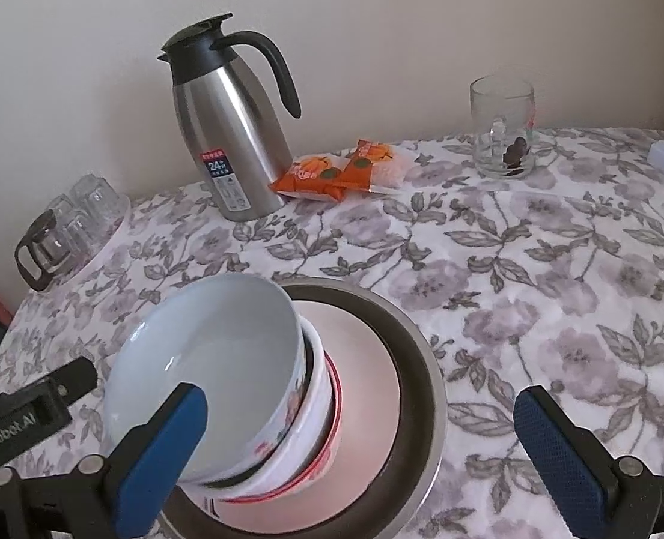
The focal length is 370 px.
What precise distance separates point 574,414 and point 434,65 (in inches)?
19.56

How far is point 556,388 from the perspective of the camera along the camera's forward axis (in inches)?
9.41

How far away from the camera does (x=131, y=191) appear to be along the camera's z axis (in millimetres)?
695

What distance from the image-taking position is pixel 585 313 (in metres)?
0.272

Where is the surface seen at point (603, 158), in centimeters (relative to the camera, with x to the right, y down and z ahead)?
(38.1, -16.2, 40.4)

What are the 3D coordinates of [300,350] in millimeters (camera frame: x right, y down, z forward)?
(-13, 34, 150)

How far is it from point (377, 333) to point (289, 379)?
129 mm

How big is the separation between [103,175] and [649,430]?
943 mm

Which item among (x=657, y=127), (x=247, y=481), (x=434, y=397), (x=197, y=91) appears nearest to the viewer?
(x=247, y=481)

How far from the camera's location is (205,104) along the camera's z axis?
401 mm

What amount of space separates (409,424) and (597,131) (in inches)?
21.67

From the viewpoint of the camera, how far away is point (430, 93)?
20.27 inches

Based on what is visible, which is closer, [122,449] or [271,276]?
[122,449]

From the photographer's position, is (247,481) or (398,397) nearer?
(247,481)

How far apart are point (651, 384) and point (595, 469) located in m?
0.254

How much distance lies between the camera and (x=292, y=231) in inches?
18.10

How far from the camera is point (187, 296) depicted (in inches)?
7.97

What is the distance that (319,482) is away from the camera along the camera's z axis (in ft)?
0.639

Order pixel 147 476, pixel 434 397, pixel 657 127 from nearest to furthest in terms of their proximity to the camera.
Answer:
1. pixel 147 476
2. pixel 434 397
3. pixel 657 127

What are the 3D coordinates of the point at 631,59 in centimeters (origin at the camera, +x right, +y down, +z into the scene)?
(48.8, -35.7, 38.4)

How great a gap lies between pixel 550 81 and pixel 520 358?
1.512ft

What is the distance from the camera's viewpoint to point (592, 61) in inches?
16.24

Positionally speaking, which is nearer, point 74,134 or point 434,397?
point 434,397
